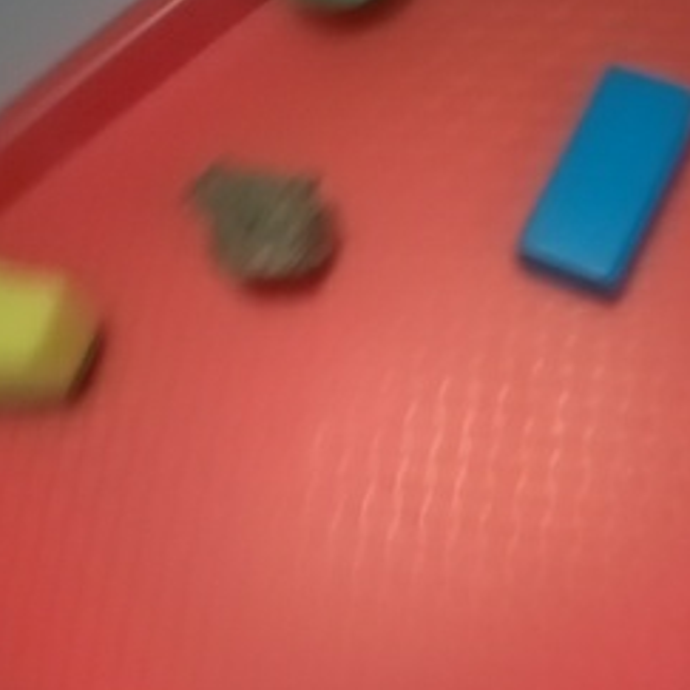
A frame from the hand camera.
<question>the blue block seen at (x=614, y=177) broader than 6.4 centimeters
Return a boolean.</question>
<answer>False</answer>
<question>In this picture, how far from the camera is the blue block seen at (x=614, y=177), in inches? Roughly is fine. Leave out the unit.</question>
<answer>10</answer>
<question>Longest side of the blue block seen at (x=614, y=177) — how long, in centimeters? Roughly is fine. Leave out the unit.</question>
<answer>6</answer>
